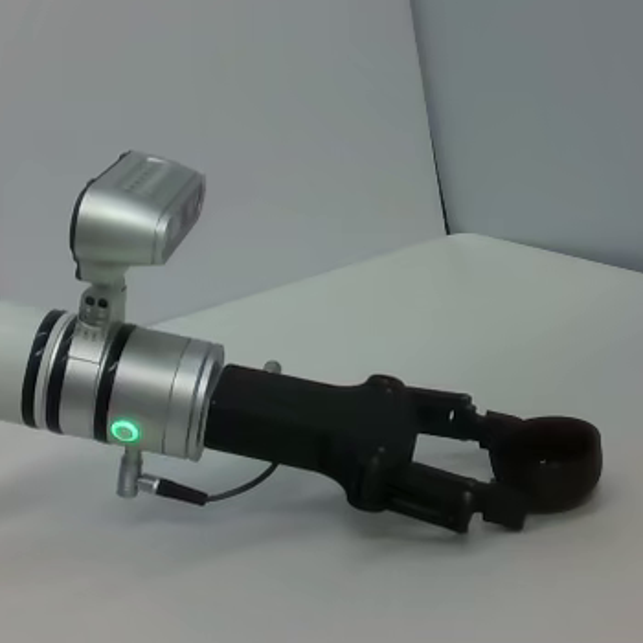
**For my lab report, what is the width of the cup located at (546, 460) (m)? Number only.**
0.051

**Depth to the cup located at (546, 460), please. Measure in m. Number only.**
0.508

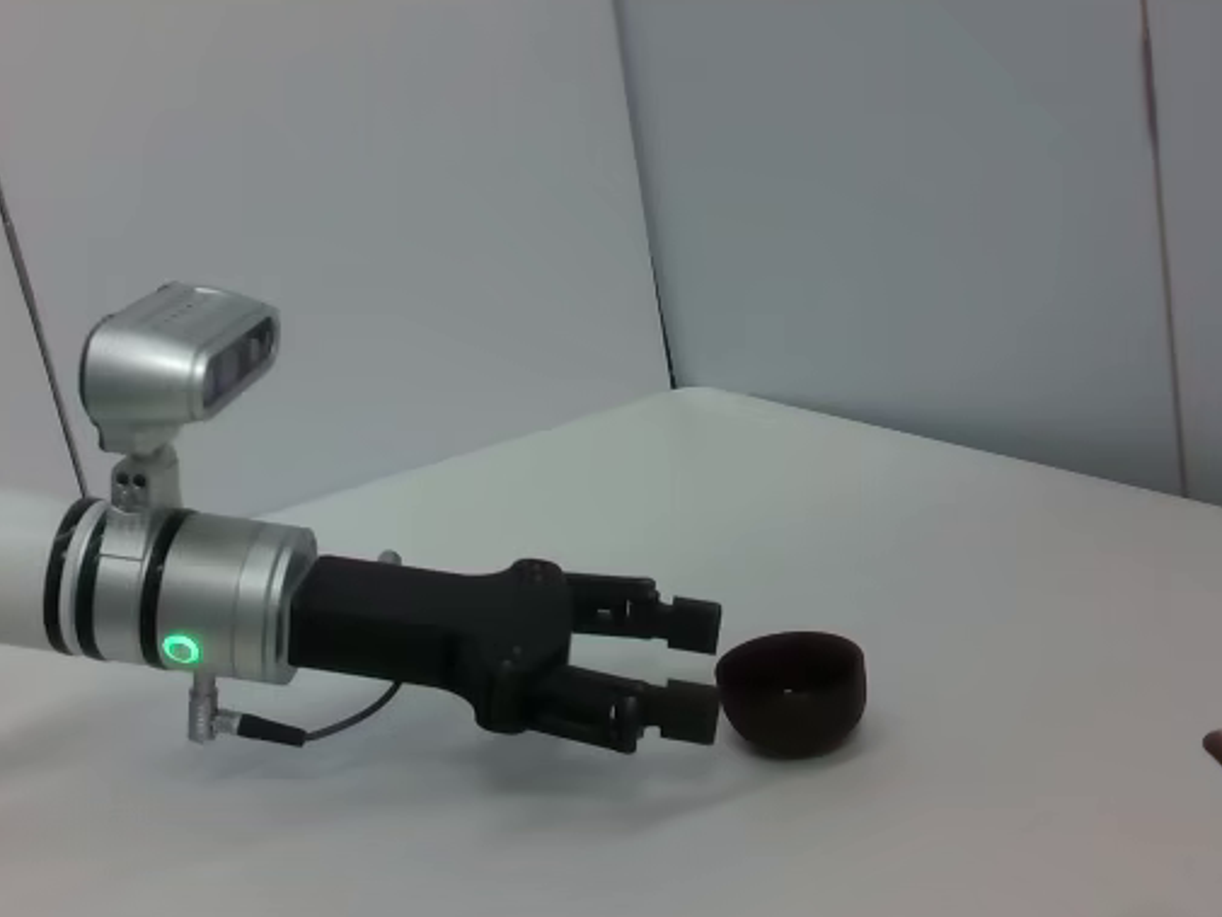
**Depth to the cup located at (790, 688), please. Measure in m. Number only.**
0.527

